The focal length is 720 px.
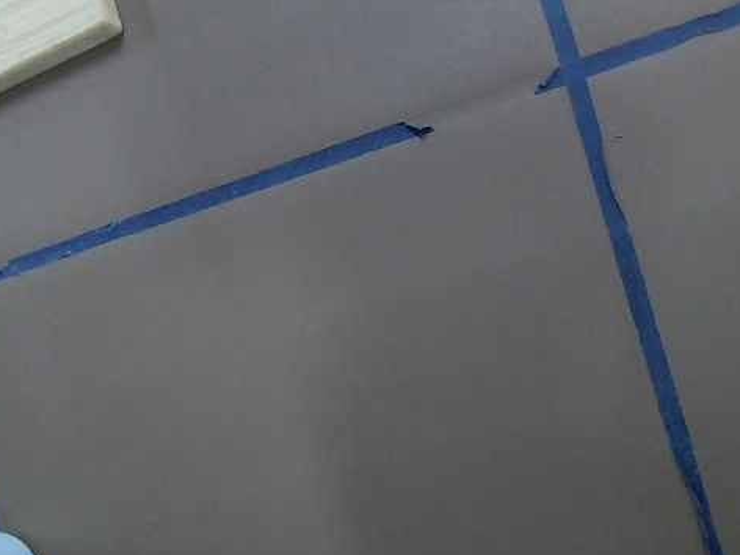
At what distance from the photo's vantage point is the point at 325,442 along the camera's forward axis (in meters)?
0.39

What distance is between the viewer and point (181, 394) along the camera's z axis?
1.330 feet

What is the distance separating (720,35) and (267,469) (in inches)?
12.33

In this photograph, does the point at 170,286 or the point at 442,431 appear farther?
the point at 170,286

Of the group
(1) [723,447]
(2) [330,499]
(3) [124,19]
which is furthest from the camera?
(3) [124,19]

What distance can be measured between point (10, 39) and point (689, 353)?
399mm

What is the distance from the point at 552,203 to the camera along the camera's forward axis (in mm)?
358

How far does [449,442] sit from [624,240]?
13.3 centimetres

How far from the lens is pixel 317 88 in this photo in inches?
15.20

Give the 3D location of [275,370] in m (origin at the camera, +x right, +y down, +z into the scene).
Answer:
(-0.052, 0.051, 0.393)

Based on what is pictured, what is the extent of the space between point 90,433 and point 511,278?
25.7cm

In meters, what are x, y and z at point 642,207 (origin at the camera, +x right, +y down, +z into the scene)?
(0.130, -0.033, 0.349)

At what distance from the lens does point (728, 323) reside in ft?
1.12

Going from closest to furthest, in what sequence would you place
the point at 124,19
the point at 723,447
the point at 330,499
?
the point at 723,447
the point at 330,499
the point at 124,19

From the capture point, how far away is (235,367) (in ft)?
1.30

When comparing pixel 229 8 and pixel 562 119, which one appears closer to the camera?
pixel 562 119

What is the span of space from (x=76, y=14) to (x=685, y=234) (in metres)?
0.34

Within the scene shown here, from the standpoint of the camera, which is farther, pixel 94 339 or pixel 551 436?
pixel 94 339

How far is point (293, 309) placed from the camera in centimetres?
39.0

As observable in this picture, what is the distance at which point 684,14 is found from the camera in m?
0.34

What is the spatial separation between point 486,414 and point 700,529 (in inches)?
4.42

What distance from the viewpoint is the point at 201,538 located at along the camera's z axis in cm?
40.3

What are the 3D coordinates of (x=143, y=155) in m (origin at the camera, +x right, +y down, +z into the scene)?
(-0.128, -0.069, 0.410)
